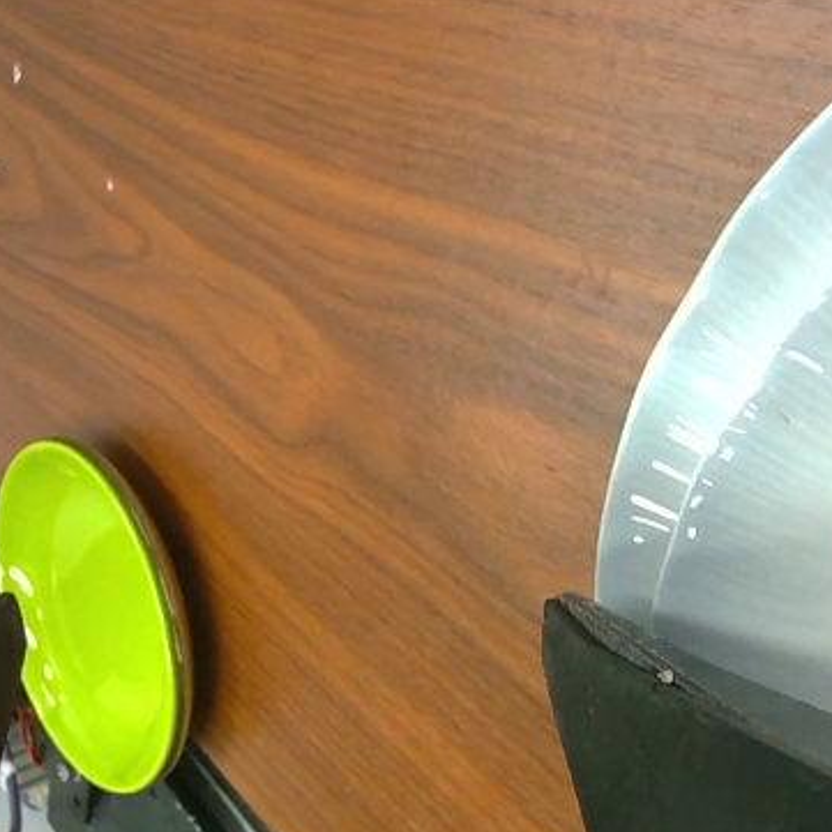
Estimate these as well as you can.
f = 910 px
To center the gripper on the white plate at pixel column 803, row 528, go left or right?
right
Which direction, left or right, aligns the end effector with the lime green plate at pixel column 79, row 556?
left
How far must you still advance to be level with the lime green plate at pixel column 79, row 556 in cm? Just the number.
15.4
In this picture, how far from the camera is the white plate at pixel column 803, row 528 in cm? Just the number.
12.3
